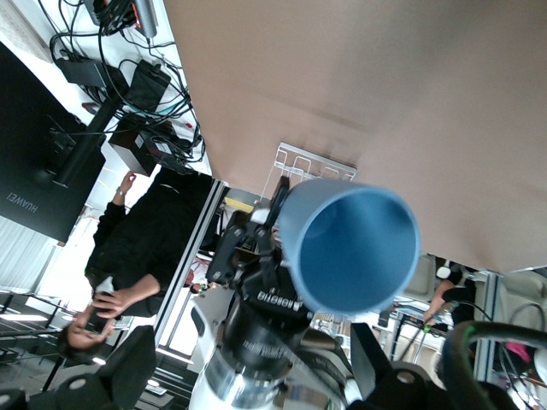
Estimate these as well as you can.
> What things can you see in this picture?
A light blue cup, a robotic arm, a white wire rack, a tan surface, a black monitor, tangled cables and people in dark clothes.
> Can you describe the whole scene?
The view is tilted and shows a busy indoor workspace with a large tan surface filling the upper right. A robotic arm and a light blue cup are near the middle, with a white wire rack behind them. A person in black, a monitor and a tangle of dark cables are on the left, and more equipment and part of another person are at the lower right.
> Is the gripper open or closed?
It's hard to tell from this view.
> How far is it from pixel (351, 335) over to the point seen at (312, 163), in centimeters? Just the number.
81.7
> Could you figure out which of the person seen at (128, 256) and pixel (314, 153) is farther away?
person seen at (128, 256)
